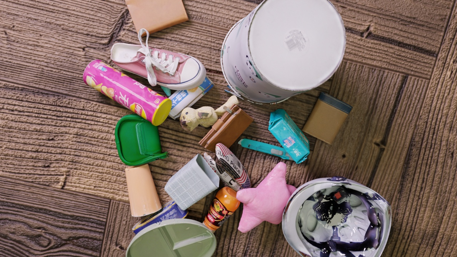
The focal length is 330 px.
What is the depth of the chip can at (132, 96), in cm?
78.0
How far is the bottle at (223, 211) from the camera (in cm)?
86.7
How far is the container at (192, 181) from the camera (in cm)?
83.6
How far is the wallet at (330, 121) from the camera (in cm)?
84.8
